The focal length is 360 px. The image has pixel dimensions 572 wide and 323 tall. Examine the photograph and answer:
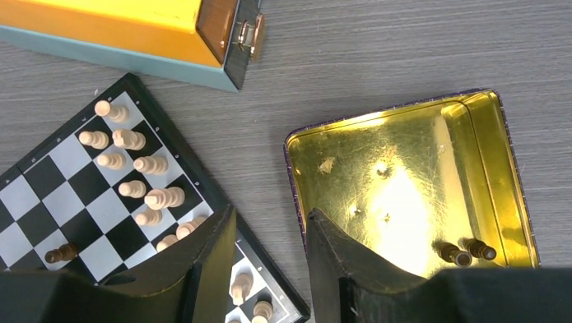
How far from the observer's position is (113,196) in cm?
32.4

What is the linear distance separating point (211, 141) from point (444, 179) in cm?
21.8

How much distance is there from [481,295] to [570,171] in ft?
1.23

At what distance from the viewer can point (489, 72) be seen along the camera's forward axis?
330 millimetres

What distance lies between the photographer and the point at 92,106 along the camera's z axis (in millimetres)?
332

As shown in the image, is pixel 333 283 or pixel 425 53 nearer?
pixel 333 283

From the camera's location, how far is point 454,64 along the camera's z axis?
33.2 cm

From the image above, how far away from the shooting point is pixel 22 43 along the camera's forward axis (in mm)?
328

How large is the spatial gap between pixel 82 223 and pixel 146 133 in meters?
0.10

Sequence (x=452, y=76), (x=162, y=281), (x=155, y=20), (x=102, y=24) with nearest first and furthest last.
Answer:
(x=162, y=281)
(x=155, y=20)
(x=102, y=24)
(x=452, y=76)

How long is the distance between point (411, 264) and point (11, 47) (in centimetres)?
44.8

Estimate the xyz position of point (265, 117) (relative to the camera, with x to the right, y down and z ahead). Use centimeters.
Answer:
(-2.0, -4.1, 33.8)

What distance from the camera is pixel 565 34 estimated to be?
329 mm

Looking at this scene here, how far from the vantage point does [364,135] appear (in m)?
0.33

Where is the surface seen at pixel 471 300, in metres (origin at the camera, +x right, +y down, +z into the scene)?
(0.017, 0.013, 0.032)

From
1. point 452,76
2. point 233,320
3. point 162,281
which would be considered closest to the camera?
point 162,281

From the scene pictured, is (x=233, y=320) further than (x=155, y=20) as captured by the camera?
Yes

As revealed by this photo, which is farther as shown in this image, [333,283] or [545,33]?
[545,33]

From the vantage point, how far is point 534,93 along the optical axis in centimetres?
32.7

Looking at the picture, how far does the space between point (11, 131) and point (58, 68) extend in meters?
0.08

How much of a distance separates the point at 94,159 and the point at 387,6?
12.17 inches

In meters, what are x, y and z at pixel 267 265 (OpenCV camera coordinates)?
(-0.017, 0.093, 0.315)

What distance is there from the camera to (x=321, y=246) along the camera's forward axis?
0.10m
